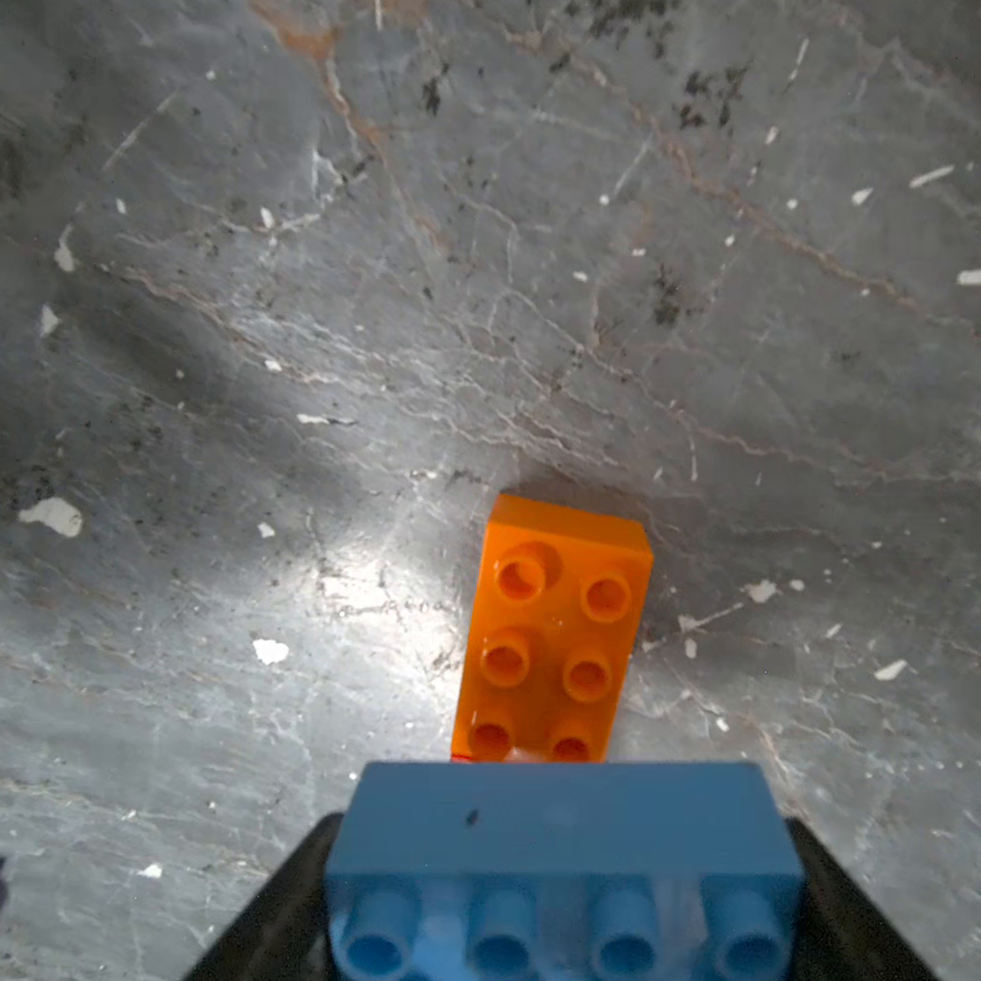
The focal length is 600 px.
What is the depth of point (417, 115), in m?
0.107
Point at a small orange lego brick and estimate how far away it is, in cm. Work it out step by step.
Position in the image: (566, 561)
Opposite edges: (471, 624), (628, 657)
Apparent span = √((628 - 471)² + (657 - 624)²) = 160 px
True span ≈ 3.1 cm
Depth = focal length × true span / apparent span = 600 × 3.1 / 160 = 11.6 cm
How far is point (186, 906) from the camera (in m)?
0.157
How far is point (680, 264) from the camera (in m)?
0.114
